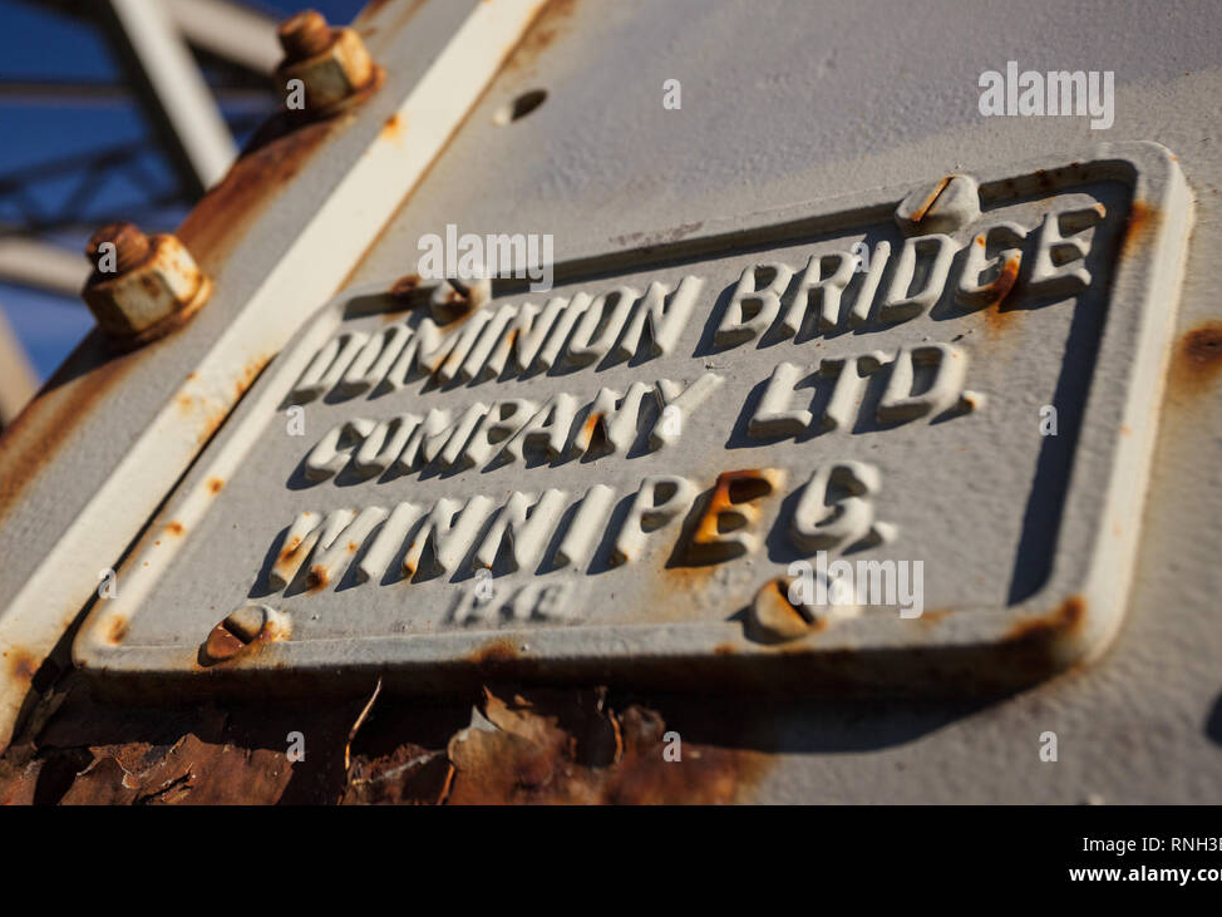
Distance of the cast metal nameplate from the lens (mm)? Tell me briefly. Somewhere near 563 mm.
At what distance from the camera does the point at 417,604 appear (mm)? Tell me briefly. 565 mm or so.
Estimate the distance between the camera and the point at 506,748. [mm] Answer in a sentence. It's 512 mm away.
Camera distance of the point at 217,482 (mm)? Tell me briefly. About 671 mm.
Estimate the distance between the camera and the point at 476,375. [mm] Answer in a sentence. That's 653 mm.
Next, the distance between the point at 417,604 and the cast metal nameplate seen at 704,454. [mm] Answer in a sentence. It comes to 101 mm.
